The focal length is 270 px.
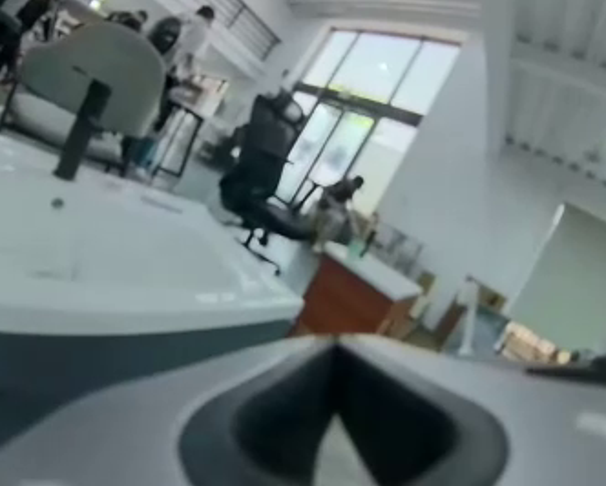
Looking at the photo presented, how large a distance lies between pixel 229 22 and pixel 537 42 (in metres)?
5.656

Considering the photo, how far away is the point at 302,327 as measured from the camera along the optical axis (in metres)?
1.279

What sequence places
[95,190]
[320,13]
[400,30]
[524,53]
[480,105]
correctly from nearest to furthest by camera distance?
1. [95,190]
2. [524,53]
3. [480,105]
4. [400,30]
5. [320,13]

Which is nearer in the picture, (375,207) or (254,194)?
(254,194)

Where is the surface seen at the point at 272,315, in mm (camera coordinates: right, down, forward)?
(-49, 116, 445)

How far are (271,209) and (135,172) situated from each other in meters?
1.420

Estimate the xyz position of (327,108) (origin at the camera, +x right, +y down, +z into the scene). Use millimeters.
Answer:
(462, -2670, 5052)

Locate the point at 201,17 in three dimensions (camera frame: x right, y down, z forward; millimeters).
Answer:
(-873, -1783, 1743)

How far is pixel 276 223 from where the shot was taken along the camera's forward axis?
1471 millimetres

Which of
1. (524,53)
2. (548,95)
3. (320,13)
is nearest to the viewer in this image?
(524,53)

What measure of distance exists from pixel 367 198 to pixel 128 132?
4.050 m

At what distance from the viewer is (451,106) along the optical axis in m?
3.622

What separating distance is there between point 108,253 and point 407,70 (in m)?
5.517

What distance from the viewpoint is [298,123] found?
5.942 ft

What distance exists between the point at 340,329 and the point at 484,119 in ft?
13.141

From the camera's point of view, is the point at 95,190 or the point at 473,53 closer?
the point at 95,190

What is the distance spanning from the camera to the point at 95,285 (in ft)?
0.853

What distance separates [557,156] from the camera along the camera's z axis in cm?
266.7

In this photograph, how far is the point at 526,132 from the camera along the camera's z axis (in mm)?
2680

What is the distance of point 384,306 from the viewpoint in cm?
112.0

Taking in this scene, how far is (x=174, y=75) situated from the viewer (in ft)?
6.037

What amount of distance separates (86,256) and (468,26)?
5.779m

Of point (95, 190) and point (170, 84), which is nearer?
point (95, 190)
